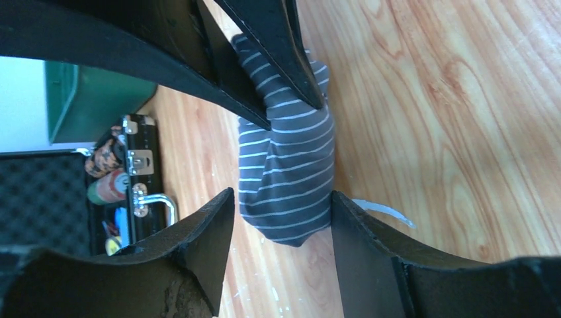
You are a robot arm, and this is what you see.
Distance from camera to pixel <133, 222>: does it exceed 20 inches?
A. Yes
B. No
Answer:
B
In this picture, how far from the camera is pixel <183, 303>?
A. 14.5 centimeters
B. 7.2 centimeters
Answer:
B
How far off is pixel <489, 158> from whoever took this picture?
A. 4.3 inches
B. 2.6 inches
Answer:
A
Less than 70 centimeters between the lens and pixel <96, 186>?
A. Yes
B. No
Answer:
A
